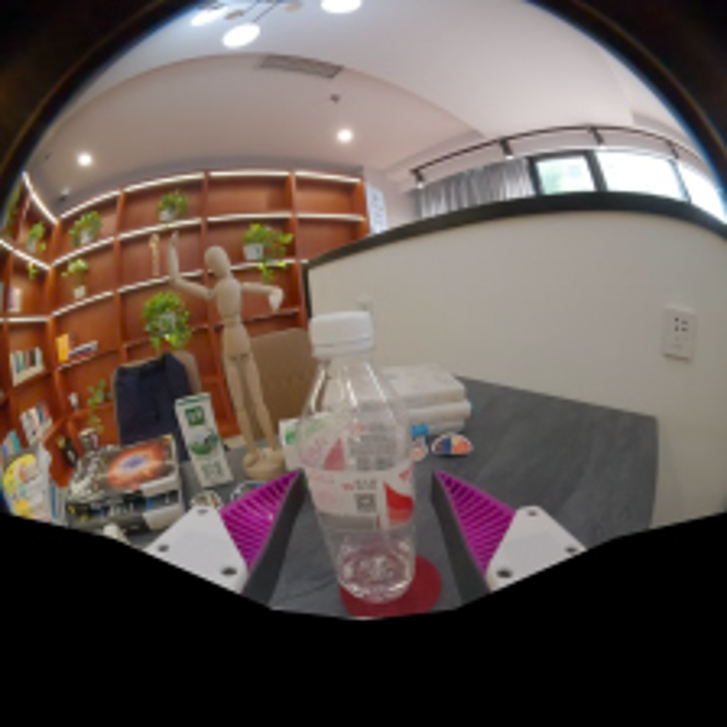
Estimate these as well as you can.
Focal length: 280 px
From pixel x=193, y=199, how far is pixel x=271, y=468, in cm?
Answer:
The distance is about 246.7 centimetres.
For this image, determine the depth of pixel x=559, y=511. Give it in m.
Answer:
Maybe 0.224 metres.
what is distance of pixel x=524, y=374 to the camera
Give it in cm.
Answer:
About 56.9 centimetres.
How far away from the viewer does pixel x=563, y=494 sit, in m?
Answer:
Looks like 0.246 metres.
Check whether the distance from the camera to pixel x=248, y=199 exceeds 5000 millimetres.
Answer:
no
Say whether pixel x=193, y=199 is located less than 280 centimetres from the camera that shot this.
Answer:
yes
